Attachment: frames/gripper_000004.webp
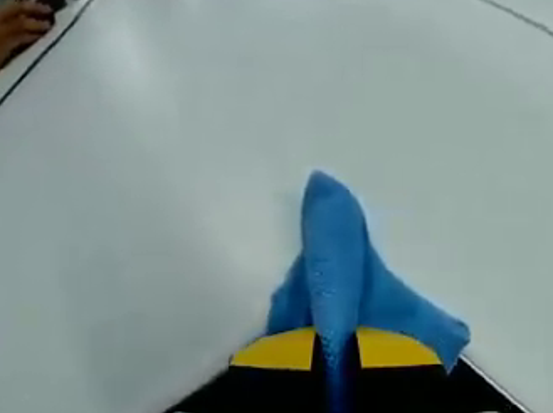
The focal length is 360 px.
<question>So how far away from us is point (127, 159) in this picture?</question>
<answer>About 21.3 centimetres</answer>
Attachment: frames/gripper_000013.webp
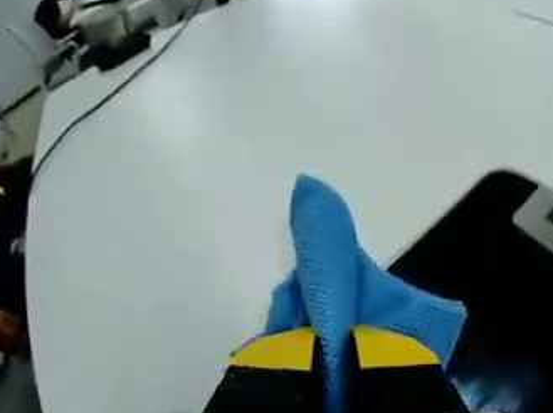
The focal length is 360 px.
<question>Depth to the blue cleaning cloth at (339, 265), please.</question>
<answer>About 12.2 centimetres</answer>
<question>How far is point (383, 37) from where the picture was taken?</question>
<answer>About 32.7 centimetres</answer>
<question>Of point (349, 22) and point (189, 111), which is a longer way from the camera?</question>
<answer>Point (349, 22)</answer>
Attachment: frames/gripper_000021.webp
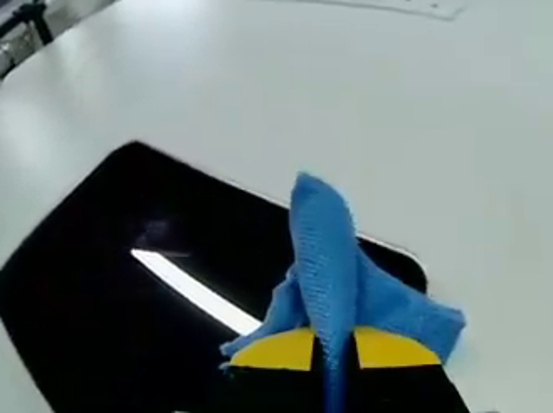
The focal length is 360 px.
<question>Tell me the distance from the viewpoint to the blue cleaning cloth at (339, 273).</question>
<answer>About 11.8 centimetres</answer>
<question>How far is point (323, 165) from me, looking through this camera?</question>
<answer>About 20.2 centimetres</answer>
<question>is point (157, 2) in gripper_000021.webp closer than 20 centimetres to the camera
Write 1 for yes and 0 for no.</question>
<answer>0</answer>
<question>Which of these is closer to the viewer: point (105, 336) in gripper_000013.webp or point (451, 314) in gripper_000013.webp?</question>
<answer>Point (451, 314) in gripper_000013.webp</answer>
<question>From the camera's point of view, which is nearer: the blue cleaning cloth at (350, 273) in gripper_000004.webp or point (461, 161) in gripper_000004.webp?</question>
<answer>The blue cleaning cloth at (350, 273) in gripper_000004.webp</answer>
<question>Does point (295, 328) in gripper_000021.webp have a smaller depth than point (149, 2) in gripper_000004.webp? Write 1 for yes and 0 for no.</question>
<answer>1</answer>
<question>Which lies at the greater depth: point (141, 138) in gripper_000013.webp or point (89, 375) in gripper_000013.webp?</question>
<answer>Point (141, 138) in gripper_000013.webp</answer>
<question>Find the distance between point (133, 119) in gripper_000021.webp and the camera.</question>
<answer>About 28.2 centimetres</answer>
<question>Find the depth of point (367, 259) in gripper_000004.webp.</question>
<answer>About 12.4 centimetres</answer>
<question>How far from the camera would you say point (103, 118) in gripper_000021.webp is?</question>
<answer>About 29.7 centimetres</answer>
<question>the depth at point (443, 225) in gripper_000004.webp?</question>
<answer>About 15.5 centimetres</answer>
